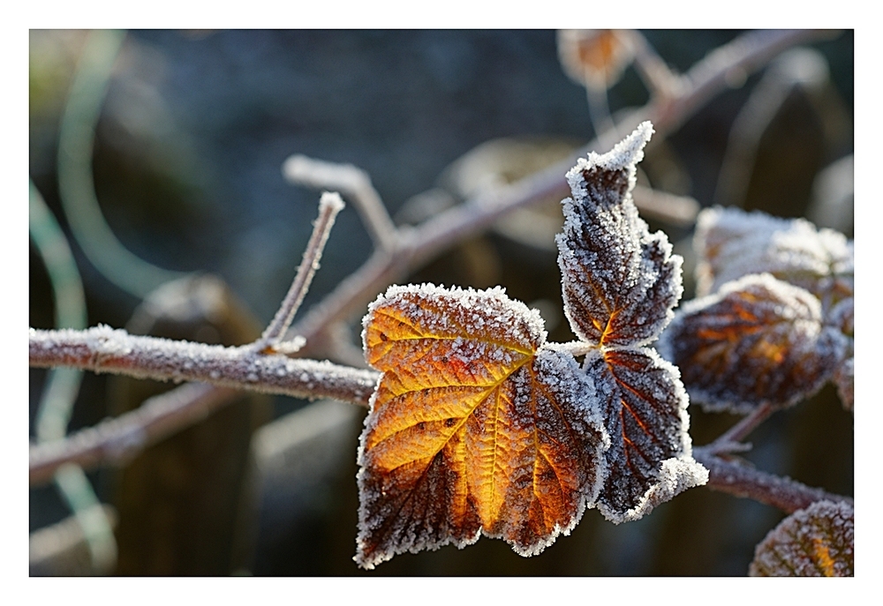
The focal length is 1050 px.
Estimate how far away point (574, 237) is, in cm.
18.3
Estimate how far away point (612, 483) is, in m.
0.186
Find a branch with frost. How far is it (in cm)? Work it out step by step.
Position in the image: (271, 382)
Endpoints: (36, 363), (846, 499)
Apparent size = √((846 - 36)² + (499 - 363)²) = 821 px
Actual size ≈ 16.0 cm
Distance = focal length · actual size / apparent size = 1050 · 16.0 / 821 = 20.5 cm
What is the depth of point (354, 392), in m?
0.202
